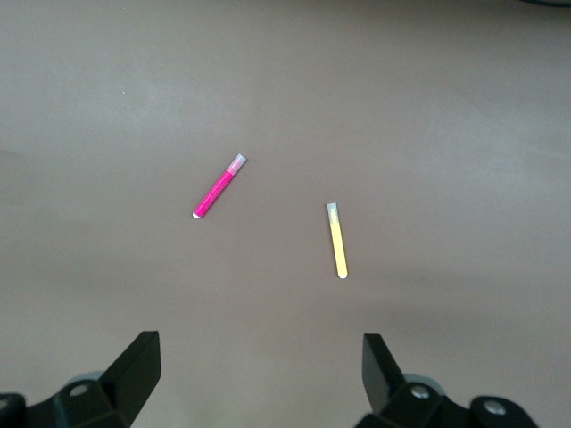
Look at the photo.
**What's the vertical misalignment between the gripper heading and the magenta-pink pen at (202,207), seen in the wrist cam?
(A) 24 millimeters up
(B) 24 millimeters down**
(A)

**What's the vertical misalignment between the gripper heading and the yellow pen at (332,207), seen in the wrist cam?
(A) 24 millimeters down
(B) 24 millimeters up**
(B)

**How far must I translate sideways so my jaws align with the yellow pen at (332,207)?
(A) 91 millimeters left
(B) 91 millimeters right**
(B)

